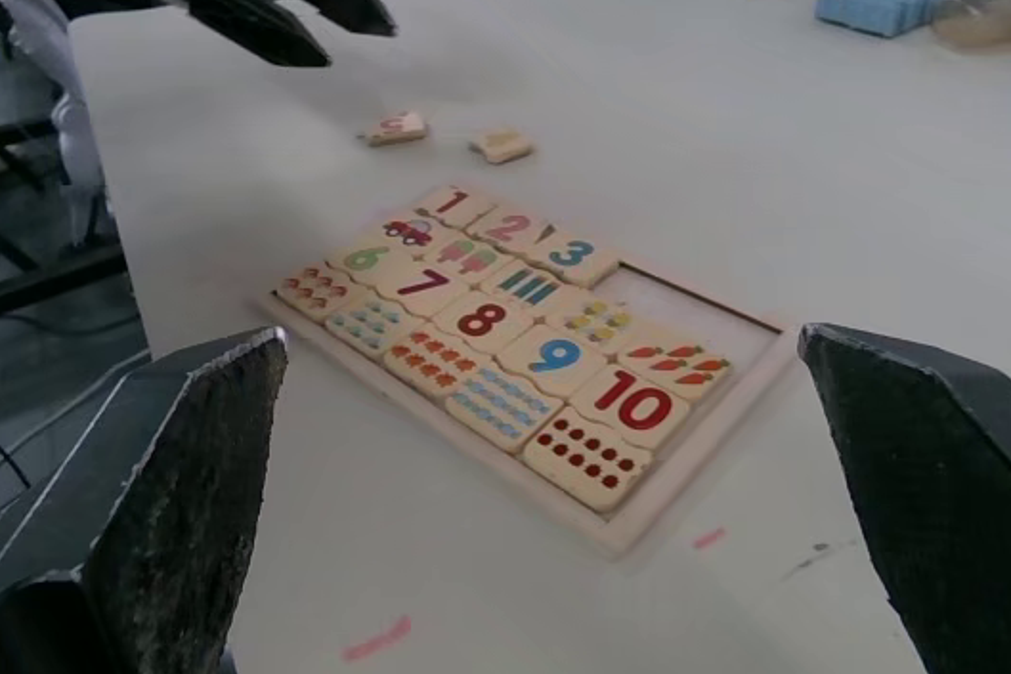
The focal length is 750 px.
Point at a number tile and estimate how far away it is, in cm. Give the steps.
Position in the image: (618, 398)
Edges: (589, 382), (673, 431)
Size in the image = sqrt((673 - 589)^2 + (431 - 382)^2) = 97 px
Real size ≈ 3.4 cm
Distance from the camera = focal length * real size / size in the image = 750 * 3.4 / 97 = 26.3 cm
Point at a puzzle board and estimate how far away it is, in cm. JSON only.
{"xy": [580, 373], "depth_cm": 27.4}
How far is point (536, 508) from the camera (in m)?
0.233
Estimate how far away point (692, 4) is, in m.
0.589
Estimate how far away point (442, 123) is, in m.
0.461
